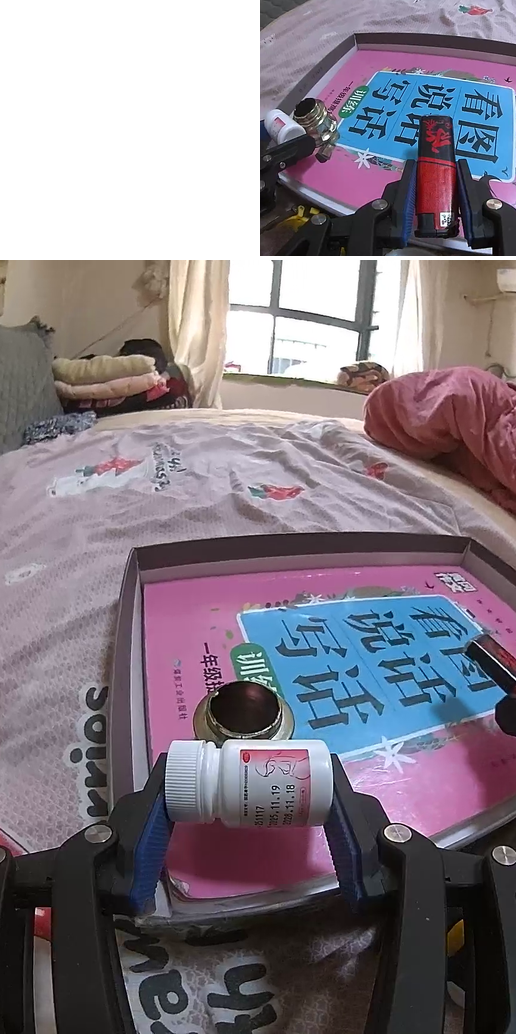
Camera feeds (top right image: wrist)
By how much does the camera's distance to the spot at pixel [464, 38] exceed its distance to the socket at [314, 120] (centimeters)? Roughly is fine.
4 centimetres

Using depth, how far is the spot at pixel [349, 204] from the book at [439, 96] (centimeters)? Roughly is fine.
13 centimetres

Tell me how far into the scene the book at [439, 96] sits, measured from the camera. I need it in centimeters. Roughly is fine.
20 centimetres

How far away from the viewer does the spot at pixel [446, 217] sit (centimeters)? Roughly is fine.
9 centimetres

Along the viewing direction, how far away is the spot at pixel [405, 183] (centimeters)? Roughly is fine.
10 centimetres

I need to know which of the spot at pixel [349, 204] and the spot at pixel [295, 36] is farther from the camera.
the spot at pixel [295, 36]

